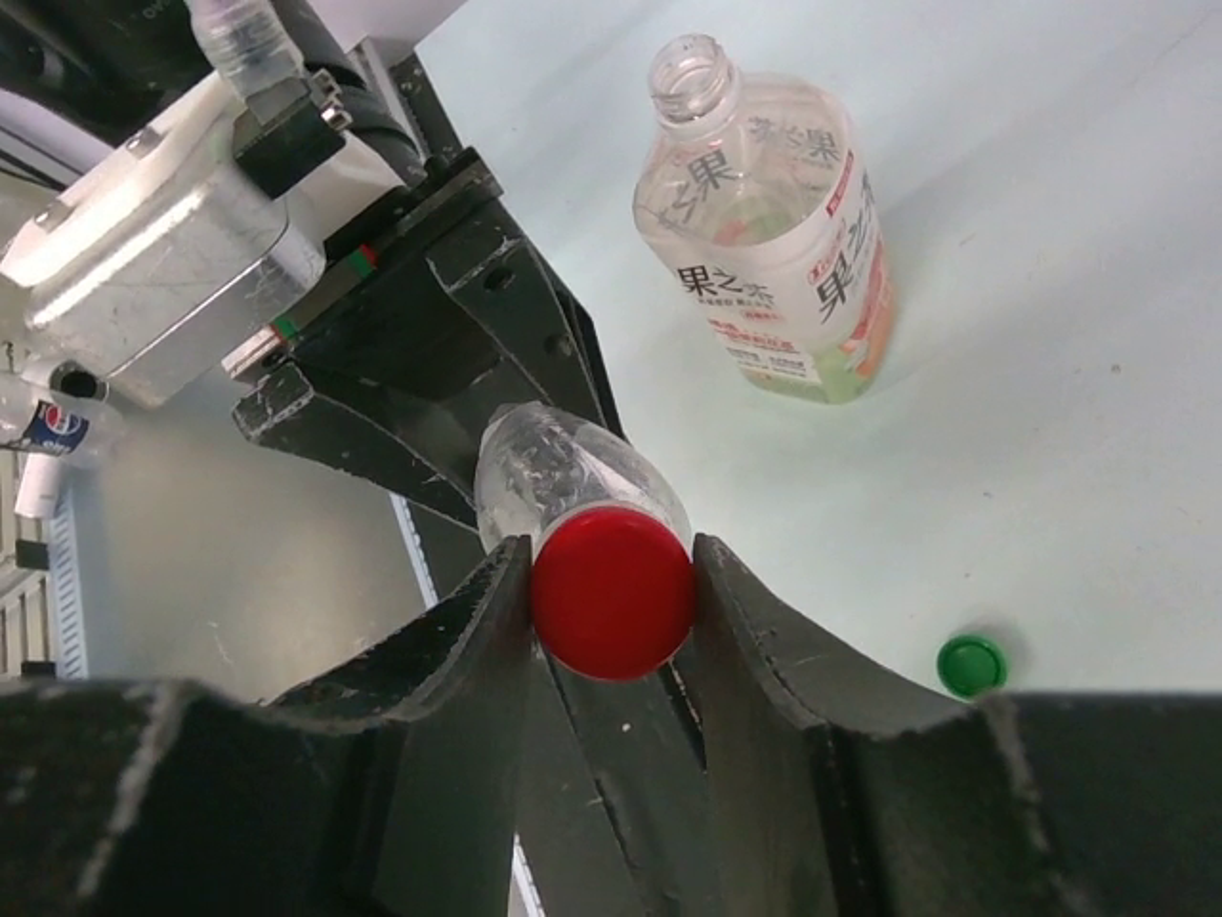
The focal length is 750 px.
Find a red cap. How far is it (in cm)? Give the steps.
Position in the image: (613, 581)
Edge pixels: (612, 507), (612, 679)
Apparent size = 679 - 507 = 172 px
Physical size ≈ 3.2 cm
Distance = focal length * physical size / apparent size = 750 * 3.2 / 172 = 14.0 cm
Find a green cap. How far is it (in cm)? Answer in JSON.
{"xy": [969, 660], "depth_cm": 35.5}
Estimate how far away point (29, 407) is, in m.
0.618
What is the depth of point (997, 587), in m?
0.364
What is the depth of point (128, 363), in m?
0.124
